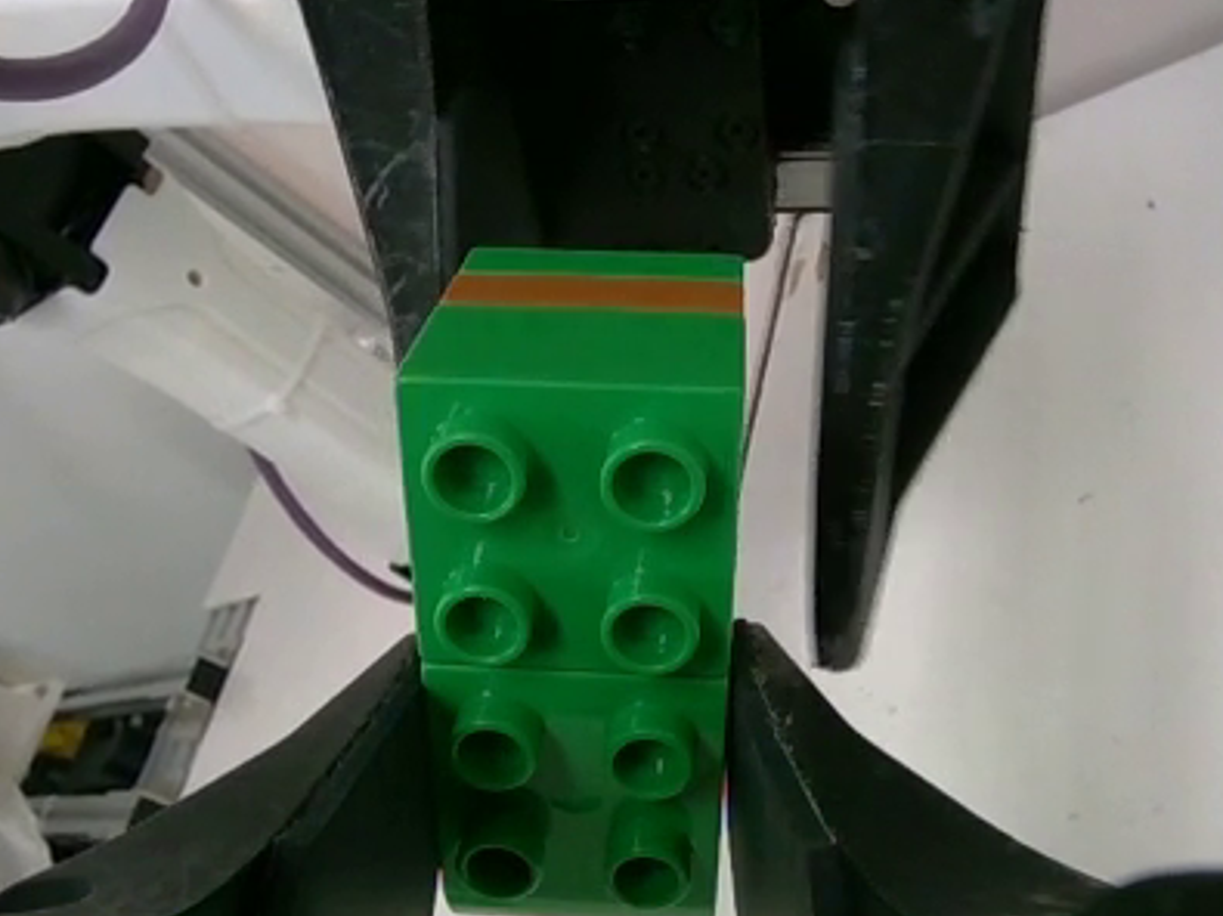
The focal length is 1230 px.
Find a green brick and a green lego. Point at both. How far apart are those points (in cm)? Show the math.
Green brick: at (580, 781), depth ≈ 12.8 cm
Green lego: at (574, 379), depth ≈ 11.1 cm
Offset across the image ≈ 4.0 cm
Depth offset = 12.8 - 11.1 = 1.7 cm
Total distance = √(offset across the image² + depth offset²) = √(4.0² + 1.7²) = 4.3 cm
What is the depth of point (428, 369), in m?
0.11
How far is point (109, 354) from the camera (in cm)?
45.1
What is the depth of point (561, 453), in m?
0.11
